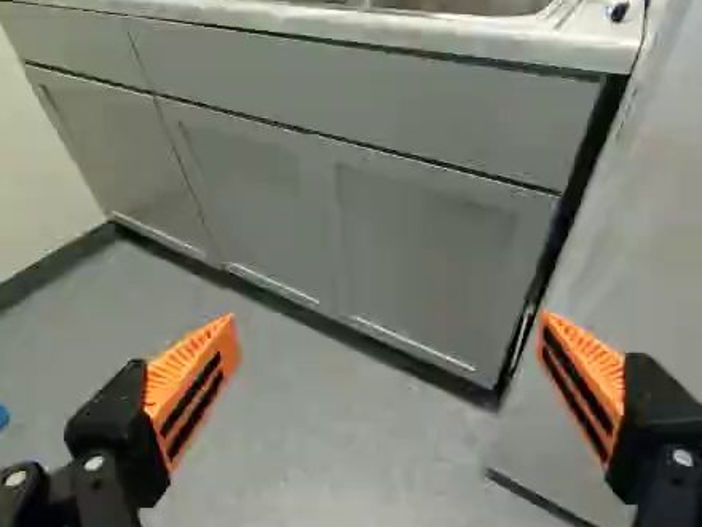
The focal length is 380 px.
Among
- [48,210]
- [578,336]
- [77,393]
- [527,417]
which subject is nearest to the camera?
[578,336]

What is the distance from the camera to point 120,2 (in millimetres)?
756

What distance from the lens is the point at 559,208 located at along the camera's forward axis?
0.53 meters

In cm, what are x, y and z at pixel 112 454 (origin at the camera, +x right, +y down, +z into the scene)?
(-6.6, 5.3, 11.5)

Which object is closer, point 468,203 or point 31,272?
point 468,203

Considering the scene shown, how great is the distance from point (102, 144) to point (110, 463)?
1283 mm

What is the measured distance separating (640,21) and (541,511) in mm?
896

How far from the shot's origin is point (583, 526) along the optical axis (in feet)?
2.48

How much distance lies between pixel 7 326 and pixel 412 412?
4.005ft

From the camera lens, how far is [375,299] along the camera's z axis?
0.92 metres

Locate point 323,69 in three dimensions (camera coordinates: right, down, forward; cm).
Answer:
(-4.4, -31.1, 59.9)

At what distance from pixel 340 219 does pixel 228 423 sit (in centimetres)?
56.9

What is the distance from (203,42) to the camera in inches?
27.49

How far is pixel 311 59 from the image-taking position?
59.9 cm

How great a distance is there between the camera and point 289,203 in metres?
0.86

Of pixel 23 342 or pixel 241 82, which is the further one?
pixel 23 342

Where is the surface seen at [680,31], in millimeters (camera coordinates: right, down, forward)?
(233, -164, 235)

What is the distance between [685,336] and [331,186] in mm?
593

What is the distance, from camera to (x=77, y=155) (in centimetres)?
129.2

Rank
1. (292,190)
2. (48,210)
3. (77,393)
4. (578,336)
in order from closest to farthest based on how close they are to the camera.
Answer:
1. (578,336)
2. (292,190)
3. (77,393)
4. (48,210)

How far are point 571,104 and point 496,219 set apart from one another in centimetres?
20.7

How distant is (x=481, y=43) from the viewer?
17.86 inches

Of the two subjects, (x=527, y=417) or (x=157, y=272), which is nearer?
(x=527, y=417)
